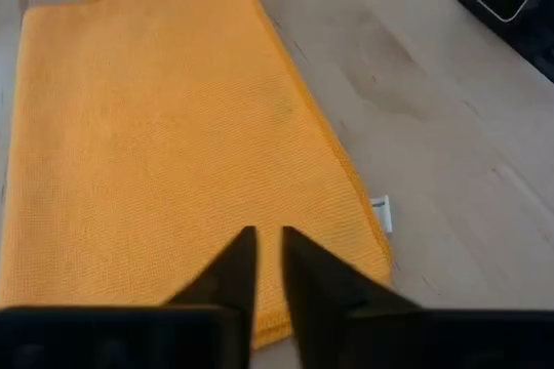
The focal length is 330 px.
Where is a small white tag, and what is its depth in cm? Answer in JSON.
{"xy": [379, 201], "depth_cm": 17.7}
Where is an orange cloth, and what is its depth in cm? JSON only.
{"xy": [175, 149], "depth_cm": 20.5}
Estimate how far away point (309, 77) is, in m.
0.23
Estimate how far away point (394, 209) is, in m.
0.17
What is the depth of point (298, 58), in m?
0.24
